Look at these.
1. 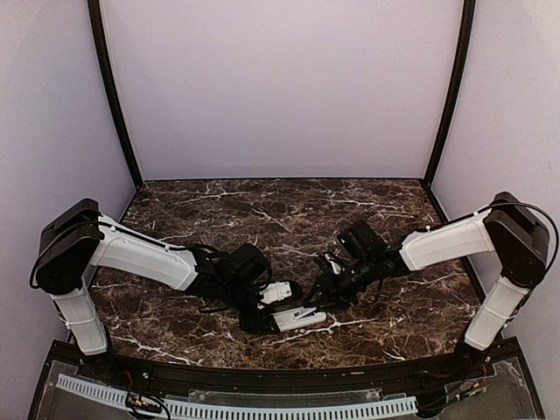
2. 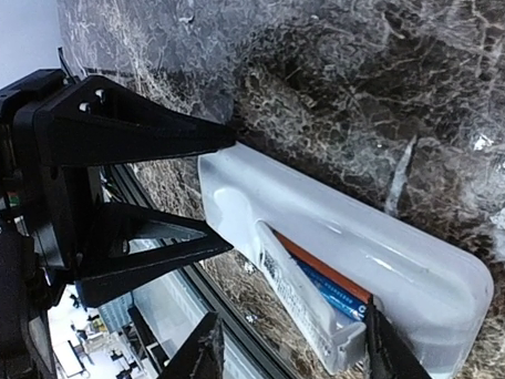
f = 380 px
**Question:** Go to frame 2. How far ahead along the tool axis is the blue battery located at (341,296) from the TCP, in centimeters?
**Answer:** 0.9 cm.

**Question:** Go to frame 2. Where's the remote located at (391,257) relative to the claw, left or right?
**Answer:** Right.

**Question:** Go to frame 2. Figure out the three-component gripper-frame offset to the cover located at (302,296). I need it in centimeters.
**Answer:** 0.3 cm to the right; 0.1 cm up; 1.1 cm forward.

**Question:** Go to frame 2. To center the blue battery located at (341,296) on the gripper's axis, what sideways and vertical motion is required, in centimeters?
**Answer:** 1.4 cm to the right; 0.3 cm up.

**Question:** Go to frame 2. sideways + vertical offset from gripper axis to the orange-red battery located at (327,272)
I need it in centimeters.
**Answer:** 1.0 cm to the right; 0.6 cm up.

